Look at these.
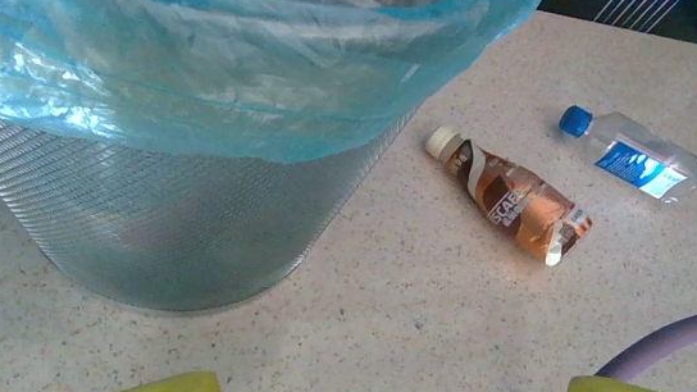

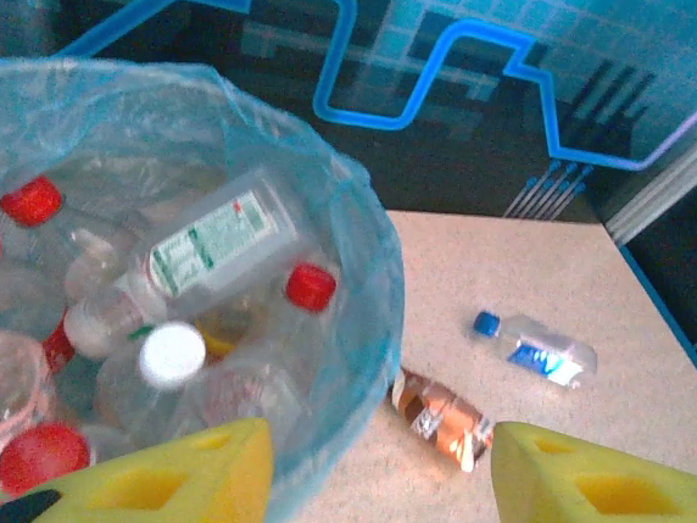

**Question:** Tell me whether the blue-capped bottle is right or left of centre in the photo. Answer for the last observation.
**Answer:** right

